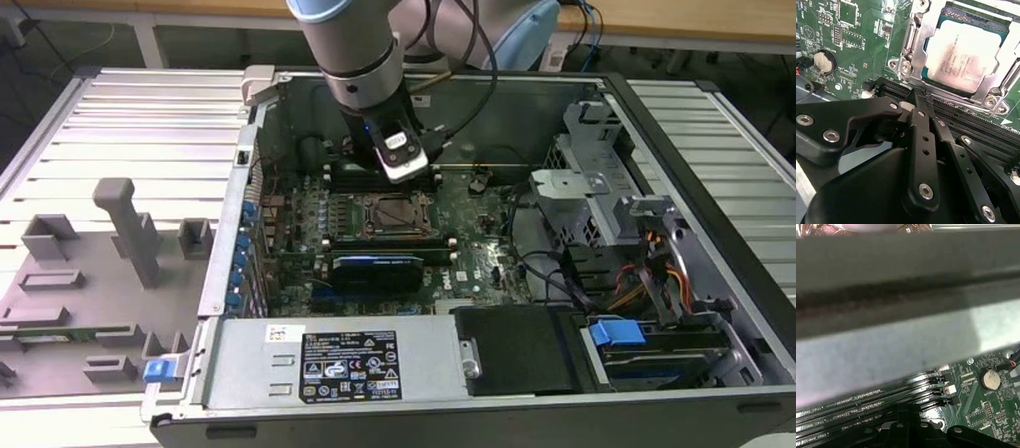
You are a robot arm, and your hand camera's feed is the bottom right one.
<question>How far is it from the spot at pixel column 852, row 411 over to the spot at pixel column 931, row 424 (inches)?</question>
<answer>2.8 in</answer>
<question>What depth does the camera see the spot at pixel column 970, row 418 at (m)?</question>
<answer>0.187 m</answer>
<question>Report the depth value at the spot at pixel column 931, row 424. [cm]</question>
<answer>11.7 cm</answer>
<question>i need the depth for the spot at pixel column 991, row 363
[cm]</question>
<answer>21.0 cm</answer>
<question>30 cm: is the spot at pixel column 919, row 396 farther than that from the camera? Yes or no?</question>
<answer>no</answer>
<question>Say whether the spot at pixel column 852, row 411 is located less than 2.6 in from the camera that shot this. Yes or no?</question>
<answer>no</answer>
